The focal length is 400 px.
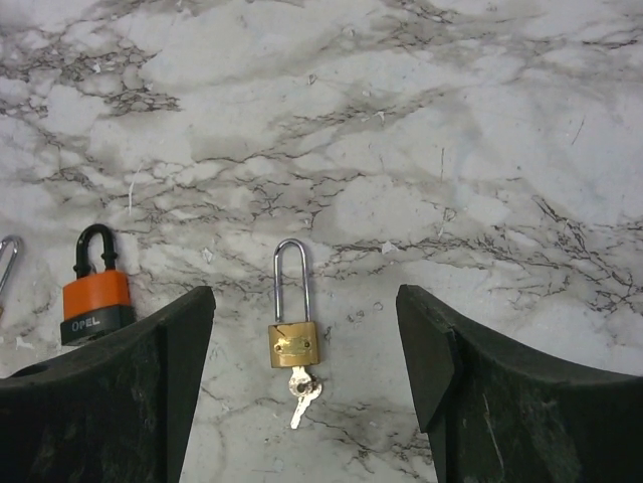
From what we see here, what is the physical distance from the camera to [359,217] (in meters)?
0.257

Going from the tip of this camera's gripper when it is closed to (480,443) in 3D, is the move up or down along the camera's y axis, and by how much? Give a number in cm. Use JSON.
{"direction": "down", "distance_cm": 2.0}

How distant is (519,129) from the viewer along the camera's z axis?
0.812ft

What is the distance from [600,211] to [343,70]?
0.615 ft

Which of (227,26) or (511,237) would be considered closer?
(511,237)

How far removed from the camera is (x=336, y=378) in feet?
0.793

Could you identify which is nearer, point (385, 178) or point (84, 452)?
point (84, 452)

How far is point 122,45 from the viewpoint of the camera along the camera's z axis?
1.054ft

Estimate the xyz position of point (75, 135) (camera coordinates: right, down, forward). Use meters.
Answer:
(-0.199, -0.086, 0.314)

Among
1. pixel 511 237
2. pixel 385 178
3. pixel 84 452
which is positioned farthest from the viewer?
pixel 385 178

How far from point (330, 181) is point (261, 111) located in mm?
76

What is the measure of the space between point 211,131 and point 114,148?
0.268ft

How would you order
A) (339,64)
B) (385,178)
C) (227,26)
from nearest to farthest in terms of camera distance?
(385,178) < (339,64) < (227,26)

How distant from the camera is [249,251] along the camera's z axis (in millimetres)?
267

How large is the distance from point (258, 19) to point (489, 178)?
0.684 ft

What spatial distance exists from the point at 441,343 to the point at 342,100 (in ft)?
0.715

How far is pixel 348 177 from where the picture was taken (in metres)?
0.263

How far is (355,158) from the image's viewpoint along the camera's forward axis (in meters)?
0.265

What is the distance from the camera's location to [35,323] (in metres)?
0.290

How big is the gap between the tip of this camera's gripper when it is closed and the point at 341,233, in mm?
112

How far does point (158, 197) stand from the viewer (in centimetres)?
28.9

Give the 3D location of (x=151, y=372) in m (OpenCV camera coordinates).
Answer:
(-0.040, 0.030, 0.092)

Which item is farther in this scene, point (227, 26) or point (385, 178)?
point (227, 26)

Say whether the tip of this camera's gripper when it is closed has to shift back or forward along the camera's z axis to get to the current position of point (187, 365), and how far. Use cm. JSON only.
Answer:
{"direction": "back", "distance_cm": 3.3}

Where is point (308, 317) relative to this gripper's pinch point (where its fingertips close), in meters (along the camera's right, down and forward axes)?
(-0.002, 0.028, 0.101)

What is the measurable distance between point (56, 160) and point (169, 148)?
3.93 inches

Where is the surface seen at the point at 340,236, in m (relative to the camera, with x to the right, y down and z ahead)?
(0.011, -0.004, 0.257)
